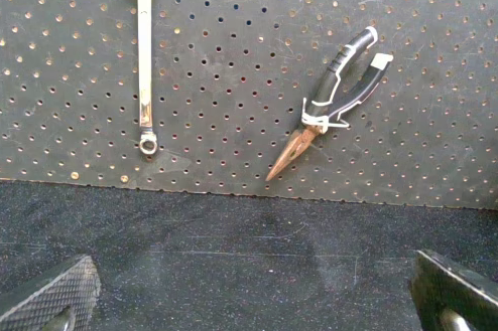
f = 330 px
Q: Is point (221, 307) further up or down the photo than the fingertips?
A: Down.
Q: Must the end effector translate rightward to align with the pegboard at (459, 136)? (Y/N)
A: Y.
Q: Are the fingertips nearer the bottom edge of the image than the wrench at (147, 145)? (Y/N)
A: Y.
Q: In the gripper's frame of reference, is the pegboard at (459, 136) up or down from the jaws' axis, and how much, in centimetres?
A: 6.9 cm down.
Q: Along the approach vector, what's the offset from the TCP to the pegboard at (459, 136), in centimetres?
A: 26.8 cm.
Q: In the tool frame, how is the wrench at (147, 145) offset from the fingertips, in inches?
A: 4.4 in to the left, then 2.8 in down, then 9.5 in forward.
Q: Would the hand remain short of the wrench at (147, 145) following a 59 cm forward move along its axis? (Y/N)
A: N.
